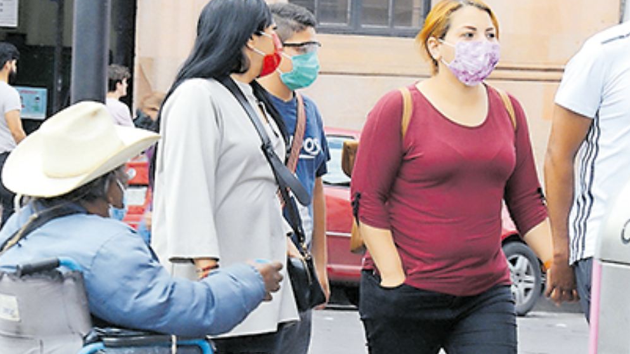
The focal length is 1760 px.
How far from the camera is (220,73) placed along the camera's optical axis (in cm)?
537

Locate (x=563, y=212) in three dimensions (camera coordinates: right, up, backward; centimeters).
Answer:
(79, -11, -560)

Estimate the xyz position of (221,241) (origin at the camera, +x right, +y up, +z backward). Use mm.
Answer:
(-285, -195, -5335)

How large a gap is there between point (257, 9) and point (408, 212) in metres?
0.84

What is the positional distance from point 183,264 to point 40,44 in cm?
1309

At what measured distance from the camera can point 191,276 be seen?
517cm

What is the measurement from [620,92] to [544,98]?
46.2 feet

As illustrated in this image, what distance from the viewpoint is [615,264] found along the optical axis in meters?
2.83

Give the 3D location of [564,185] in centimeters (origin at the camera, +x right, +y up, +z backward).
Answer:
(79, -3, -557)

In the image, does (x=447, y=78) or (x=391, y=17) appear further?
(x=391, y=17)

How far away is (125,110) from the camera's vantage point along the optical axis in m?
14.6

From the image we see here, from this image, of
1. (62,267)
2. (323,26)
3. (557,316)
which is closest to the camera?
(62,267)

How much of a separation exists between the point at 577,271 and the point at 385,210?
0.65m

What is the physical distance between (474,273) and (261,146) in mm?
831

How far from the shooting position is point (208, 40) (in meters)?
5.36

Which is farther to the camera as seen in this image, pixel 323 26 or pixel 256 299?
pixel 323 26

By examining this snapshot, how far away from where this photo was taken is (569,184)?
558cm

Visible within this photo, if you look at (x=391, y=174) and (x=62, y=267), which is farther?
(x=391, y=174)

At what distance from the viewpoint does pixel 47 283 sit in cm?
444

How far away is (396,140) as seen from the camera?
5.62 meters

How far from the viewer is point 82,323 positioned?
177 inches

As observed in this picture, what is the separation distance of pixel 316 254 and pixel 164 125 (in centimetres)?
112

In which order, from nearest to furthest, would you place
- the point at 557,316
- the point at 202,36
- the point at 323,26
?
1. the point at 202,36
2. the point at 557,316
3. the point at 323,26
